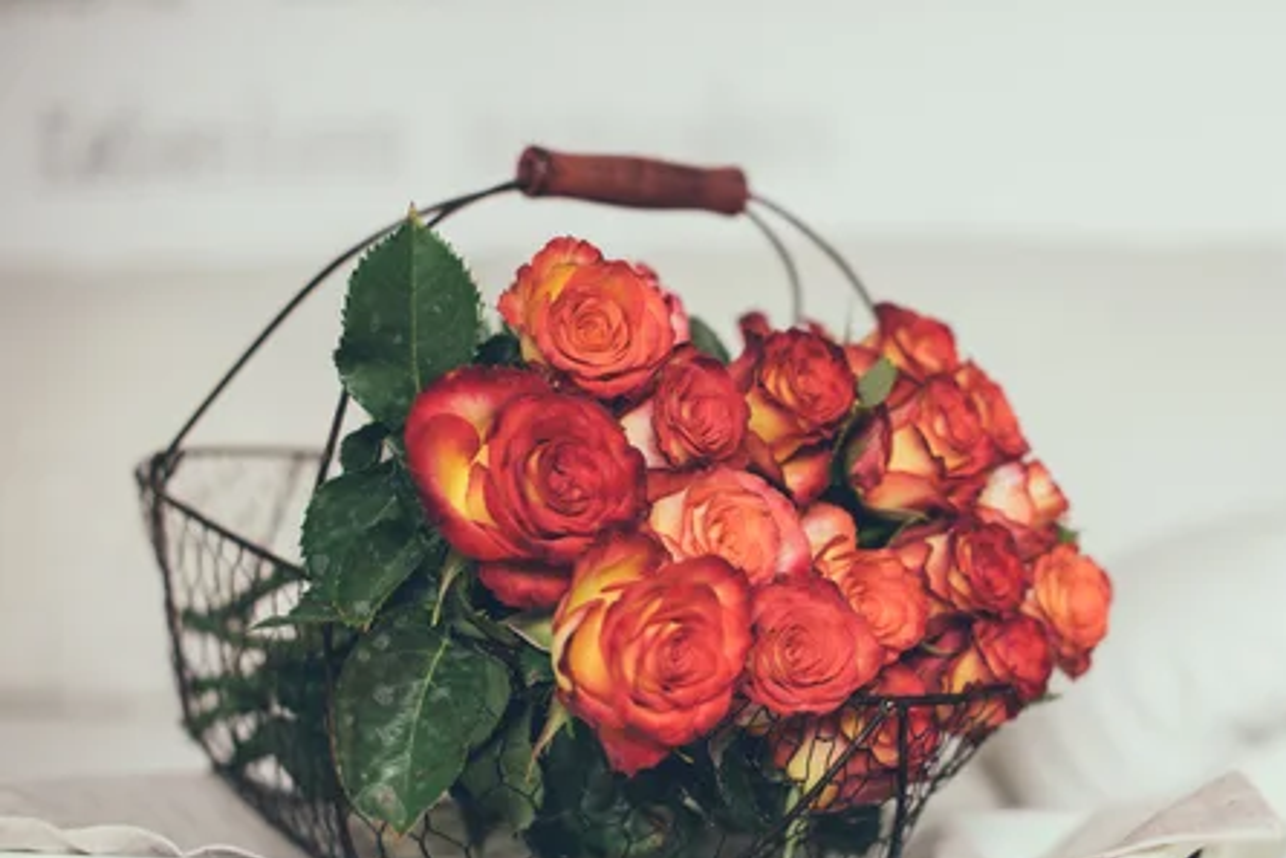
the wooden basket handle at (631, 183) length estimate (millimeters) ... 85
true width of the orange rose at (521, 475) (millimeters) ... 66
distance between the wooden basket handle at (631, 183) and the wire basket at (579, 790) (millimeters) ... 245
distant one of the wooden basket handle at (631, 183), the orange rose at (521, 475) ... wooden basket handle
